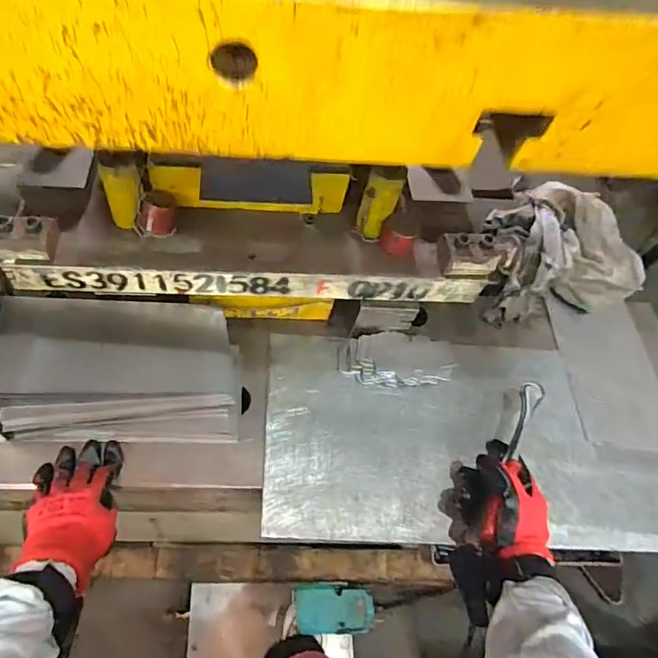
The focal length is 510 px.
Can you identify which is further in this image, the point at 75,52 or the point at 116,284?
the point at 116,284

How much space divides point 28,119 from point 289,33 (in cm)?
14.6

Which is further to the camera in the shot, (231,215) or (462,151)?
(231,215)

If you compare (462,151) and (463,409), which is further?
(463,409)

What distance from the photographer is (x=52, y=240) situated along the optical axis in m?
0.54

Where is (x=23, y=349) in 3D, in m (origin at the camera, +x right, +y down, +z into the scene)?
(-0.335, 0.023, 0.523)

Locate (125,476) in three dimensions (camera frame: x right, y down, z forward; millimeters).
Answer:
(-241, 175, 579)

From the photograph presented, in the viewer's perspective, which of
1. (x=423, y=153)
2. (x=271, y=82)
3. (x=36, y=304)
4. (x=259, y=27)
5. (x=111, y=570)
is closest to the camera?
(x=259, y=27)

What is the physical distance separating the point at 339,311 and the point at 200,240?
0.720 feet

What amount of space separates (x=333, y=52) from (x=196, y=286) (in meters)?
0.41

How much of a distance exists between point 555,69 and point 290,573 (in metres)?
1.24

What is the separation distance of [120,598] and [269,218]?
1092 millimetres

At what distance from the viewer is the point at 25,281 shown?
1.861ft

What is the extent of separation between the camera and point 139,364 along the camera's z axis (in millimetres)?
574

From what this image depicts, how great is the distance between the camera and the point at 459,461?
2.121ft

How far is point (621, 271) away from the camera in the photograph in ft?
2.68

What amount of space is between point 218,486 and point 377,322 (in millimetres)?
291

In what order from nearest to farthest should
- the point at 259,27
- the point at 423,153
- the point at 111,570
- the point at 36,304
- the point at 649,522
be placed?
1. the point at 259,27
2. the point at 423,153
3. the point at 36,304
4. the point at 649,522
5. the point at 111,570

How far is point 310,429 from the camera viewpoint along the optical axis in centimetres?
63.9

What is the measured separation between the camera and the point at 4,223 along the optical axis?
521 mm

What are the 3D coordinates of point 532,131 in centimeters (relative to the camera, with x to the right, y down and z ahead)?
(11.3, -11.1, 29.8)

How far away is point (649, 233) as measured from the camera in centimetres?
167.9

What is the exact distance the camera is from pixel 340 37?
0.23m
